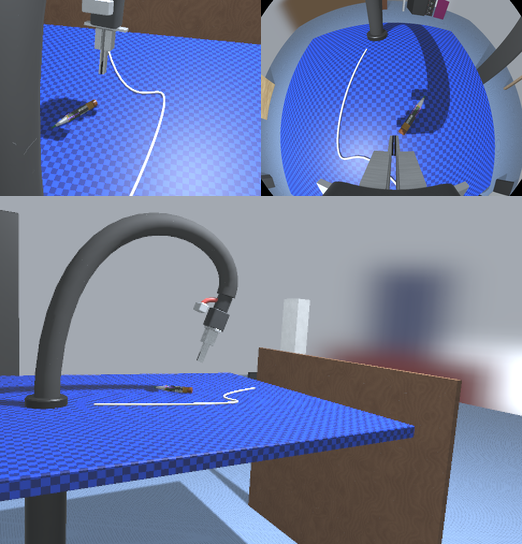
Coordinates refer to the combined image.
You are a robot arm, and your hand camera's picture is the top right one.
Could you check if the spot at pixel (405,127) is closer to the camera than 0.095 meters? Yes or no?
No.
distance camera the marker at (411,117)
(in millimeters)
I'd say 222 millimeters.
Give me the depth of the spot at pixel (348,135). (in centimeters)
Estimated at 21.8 centimeters.
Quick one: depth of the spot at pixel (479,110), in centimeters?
I'd say 24.8 centimeters.
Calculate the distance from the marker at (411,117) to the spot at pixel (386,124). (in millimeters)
Somewhere around 65 millimeters.
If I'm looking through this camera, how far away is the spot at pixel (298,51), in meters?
Roughly 1.297 meters.
